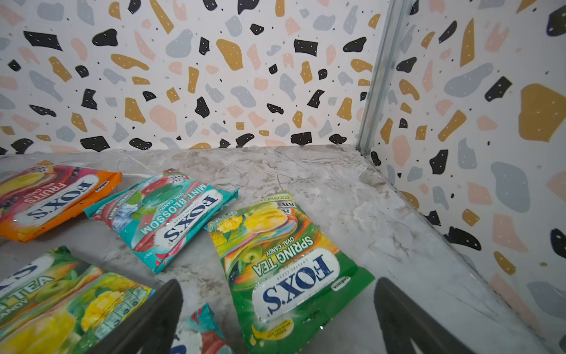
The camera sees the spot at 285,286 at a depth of 19.4 cm.
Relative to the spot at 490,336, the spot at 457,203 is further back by 13.1 cm.
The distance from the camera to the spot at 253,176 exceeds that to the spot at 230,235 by 15.3 cm.
